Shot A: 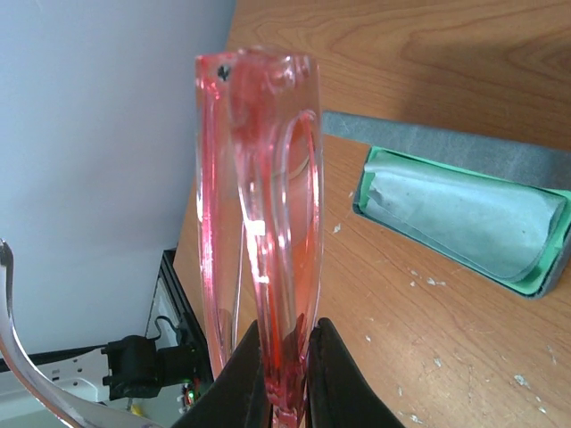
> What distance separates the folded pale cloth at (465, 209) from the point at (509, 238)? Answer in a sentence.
It's about 3.4cm.
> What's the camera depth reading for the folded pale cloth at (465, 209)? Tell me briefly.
Looks like 24.4cm.
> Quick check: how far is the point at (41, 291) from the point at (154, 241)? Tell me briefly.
Around 25.0cm.
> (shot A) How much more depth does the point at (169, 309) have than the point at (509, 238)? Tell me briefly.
Roughly 54.4cm farther from the camera.
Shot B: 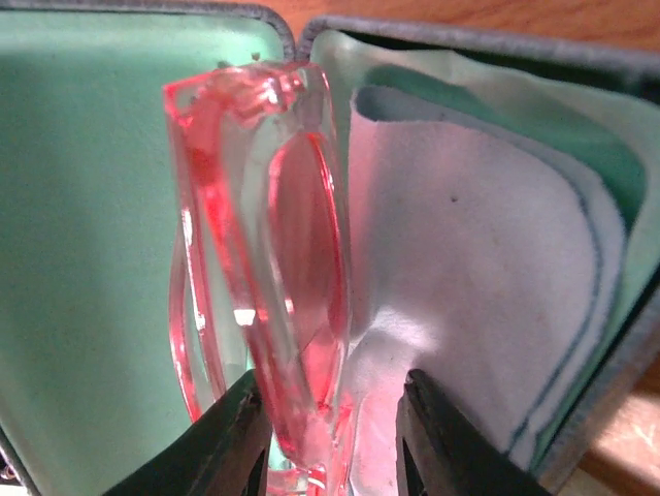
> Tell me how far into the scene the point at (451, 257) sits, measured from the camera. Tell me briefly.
7.2cm.
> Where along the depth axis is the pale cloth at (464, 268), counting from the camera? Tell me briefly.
About 7.0cm.
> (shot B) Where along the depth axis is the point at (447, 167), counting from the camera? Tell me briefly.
About 7.0cm from the camera.
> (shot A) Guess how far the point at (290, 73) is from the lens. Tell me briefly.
Estimated at 7.0cm.
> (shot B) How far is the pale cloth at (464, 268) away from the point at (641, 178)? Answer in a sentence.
The distance is about 2.9cm.
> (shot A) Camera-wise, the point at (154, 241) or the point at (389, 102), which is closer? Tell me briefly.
Should be the point at (389, 102).
